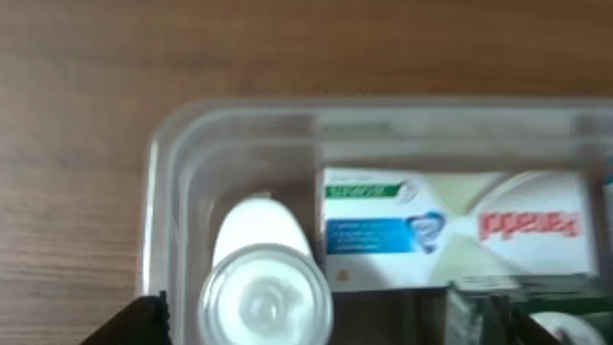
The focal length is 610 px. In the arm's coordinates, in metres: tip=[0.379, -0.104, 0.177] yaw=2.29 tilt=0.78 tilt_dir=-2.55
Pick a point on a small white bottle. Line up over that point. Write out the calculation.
Small white bottle: at (268, 317)
Spot straight below the gripper: (298, 322)
Offset right in the image ≈ -0.007 m
Offset up in the image ≈ 0.001 m
Image right, in the arm's axes = (cos(yaw), sin(yaw)) = (cos(2.29), sin(2.29)) = (-0.659, 0.752)
Image up, in the arm's axes = (-sin(yaw), cos(yaw)) = (-0.752, -0.659)
Move = offset right · image right + offset up · image up = -0.007 · (-0.659, 0.752) + 0.001 · (-0.752, -0.659) = (0.004, -0.006) m
Target = tip + move = (0.379, -0.104) + (0.004, -0.006) = (0.383, -0.110) m
Length of the move = √(0.004² + (-0.006)²) = 0.007 m
Lined up before moving (within 0.02 m)? 0.007 < 0.02, so yes
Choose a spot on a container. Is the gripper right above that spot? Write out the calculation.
Container: at (163, 155)
Spot straight below the gripper: (298, 322)
Offset right in the image ≈ -0.039 m
Offset up in the image ≈ 0.048 m
Image right, in the arm's axes = (cos(yaw), sin(yaw)) = (cos(2.29), sin(2.29)) = (-0.659, 0.752)
Image up, in the arm's axes = (-sin(yaw), cos(yaw)) = (-0.752, -0.659)
Move = offset right · image right + offset up · image up = -0.039 · (-0.659, 0.752) + 0.048 · (-0.752, -0.659) = (-0.010, -0.061) m
Target = tip + move = (0.379, -0.104) + (-0.010, -0.061) = (0.369, -0.165) m
Length of the move = √((-0.010)² + (-0.061)²) = 0.062 m
Lined up (within 0.02 m)? 0.062 ≥ 0.02, so no
